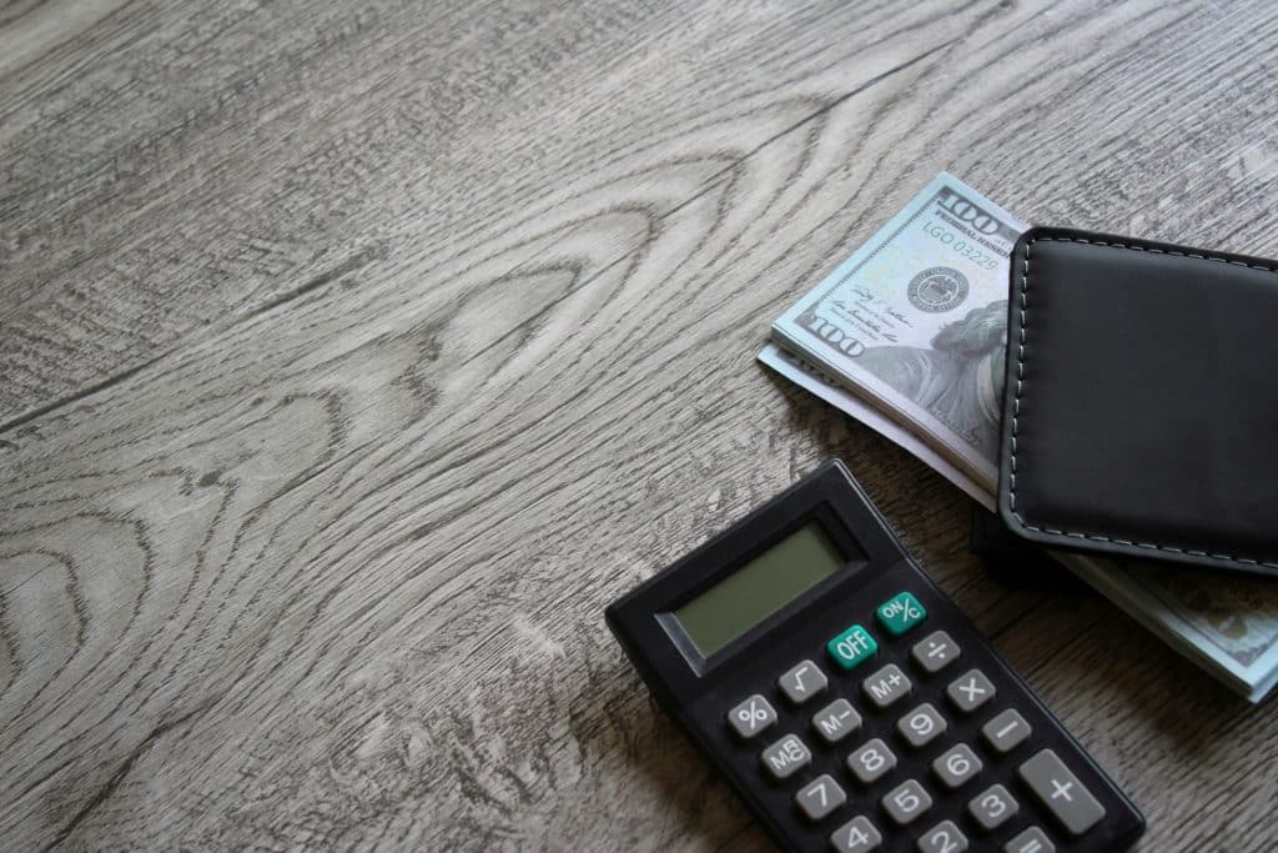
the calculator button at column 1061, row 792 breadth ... 10 mm
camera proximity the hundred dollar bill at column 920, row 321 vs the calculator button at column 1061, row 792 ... the calculator button
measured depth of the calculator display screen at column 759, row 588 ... 481 mm
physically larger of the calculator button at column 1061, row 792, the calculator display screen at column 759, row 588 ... the calculator display screen
